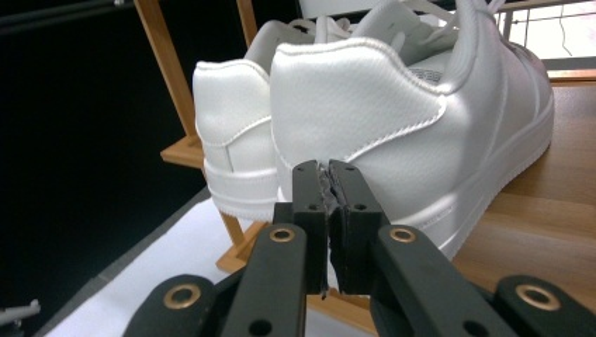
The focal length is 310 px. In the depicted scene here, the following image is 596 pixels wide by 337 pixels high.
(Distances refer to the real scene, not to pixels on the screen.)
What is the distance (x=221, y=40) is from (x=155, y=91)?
1.380ft

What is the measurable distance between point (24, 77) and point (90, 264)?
0.664 m

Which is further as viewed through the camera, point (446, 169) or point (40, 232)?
point (40, 232)

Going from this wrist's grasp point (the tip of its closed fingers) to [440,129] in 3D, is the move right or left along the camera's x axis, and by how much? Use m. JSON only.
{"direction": "right", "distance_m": 0.041}

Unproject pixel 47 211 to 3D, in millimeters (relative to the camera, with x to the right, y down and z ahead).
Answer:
(-812, 140, 982)

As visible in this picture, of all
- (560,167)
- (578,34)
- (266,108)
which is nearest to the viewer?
(266,108)

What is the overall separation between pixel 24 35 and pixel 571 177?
1.223m

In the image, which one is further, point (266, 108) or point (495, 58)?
point (266, 108)

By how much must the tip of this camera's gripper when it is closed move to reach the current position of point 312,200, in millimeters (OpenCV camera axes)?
(-5, 2, -29)

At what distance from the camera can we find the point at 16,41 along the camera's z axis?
2.796 feet

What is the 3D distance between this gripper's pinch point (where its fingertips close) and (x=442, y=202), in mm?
50

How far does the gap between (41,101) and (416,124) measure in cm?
117.0

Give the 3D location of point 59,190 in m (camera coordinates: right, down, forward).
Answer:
(-0.785, 0.073, 1.001)

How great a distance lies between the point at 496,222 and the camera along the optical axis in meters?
0.164

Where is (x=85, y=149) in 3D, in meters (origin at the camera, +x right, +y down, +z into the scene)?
(-0.730, -0.064, 1.042)

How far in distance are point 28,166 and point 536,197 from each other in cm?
121.5

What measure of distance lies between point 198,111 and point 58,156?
1.080 meters

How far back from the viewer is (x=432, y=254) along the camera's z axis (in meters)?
0.063

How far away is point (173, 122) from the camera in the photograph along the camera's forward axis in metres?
1.304

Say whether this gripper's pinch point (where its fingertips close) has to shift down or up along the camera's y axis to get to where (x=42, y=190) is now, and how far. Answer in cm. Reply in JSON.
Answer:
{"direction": "down", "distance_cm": 6.4}

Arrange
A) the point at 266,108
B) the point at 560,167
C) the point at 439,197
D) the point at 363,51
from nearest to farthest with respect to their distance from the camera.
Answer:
the point at 363,51 < the point at 439,197 < the point at 266,108 < the point at 560,167

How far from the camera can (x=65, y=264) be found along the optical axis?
3.455ft

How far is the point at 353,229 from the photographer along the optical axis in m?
0.078

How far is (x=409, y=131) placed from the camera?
102 millimetres

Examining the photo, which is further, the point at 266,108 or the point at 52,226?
the point at 52,226

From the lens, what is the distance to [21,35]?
0.861 m

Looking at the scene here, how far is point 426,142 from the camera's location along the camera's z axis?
0.350 feet
